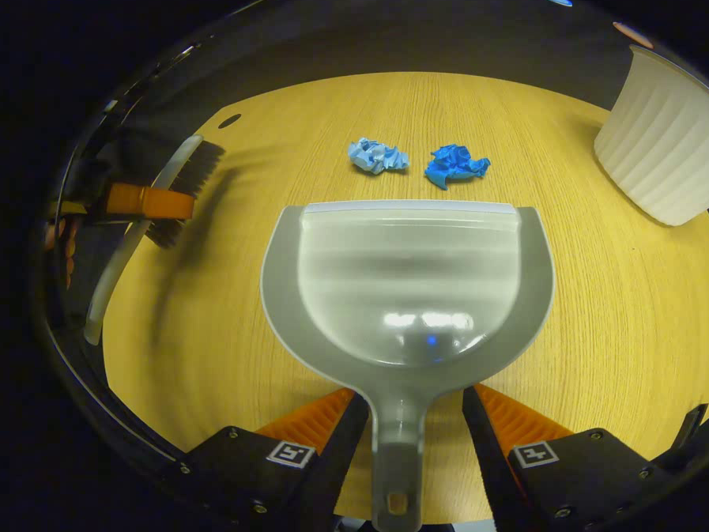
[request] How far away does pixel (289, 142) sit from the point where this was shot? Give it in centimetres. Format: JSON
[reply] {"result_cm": 25.8}
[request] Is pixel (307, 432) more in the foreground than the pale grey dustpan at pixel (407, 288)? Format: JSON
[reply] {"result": true}
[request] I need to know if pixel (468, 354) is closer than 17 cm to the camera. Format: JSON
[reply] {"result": true}
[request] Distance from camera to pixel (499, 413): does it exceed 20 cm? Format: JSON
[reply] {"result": false}
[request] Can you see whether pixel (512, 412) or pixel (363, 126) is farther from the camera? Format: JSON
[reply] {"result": "pixel (363, 126)"}
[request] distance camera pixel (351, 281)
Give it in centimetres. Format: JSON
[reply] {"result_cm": 16.4}
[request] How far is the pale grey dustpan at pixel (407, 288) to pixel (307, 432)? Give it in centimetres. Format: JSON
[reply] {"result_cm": 11.0}
